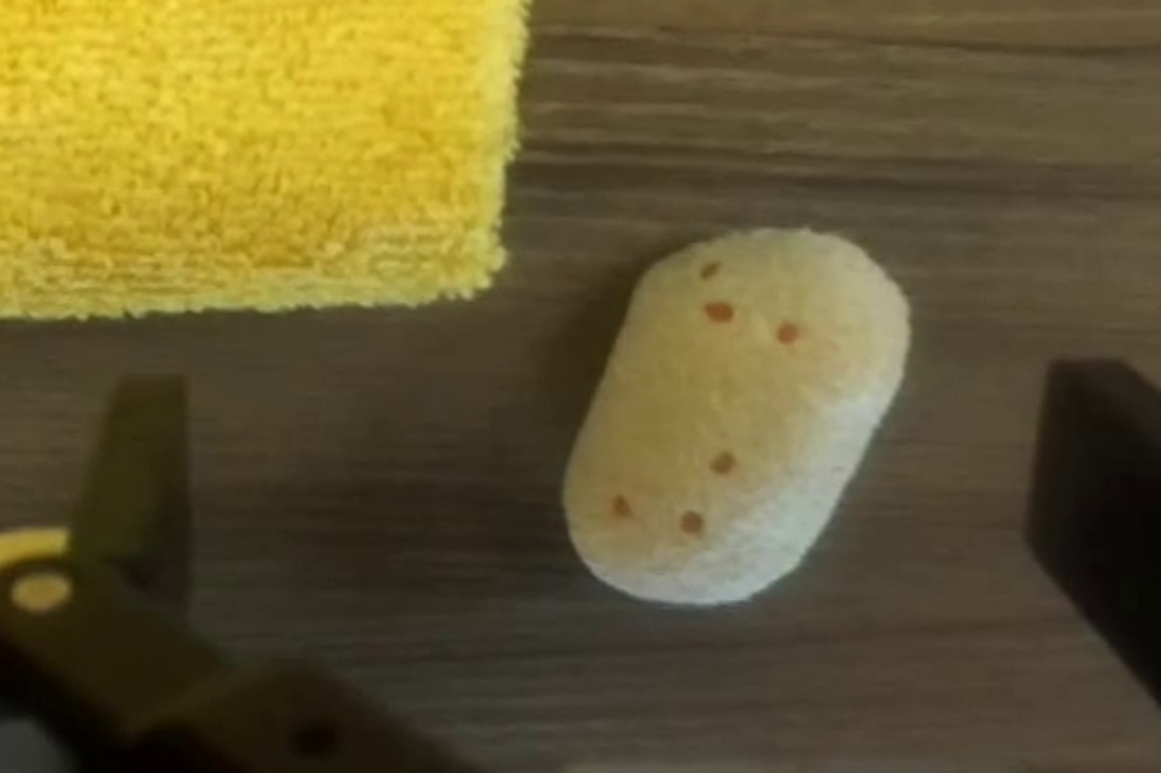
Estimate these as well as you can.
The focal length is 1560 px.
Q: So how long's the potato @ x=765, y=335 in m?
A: The estimate for the length of the potato @ x=765, y=335 is 0.060 m.
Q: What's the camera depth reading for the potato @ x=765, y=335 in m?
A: The potato @ x=765, y=335 is at a depth of 0.225 m.
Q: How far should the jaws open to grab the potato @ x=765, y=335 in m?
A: The potato @ x=765, y=335 has a width of 0.039 m.
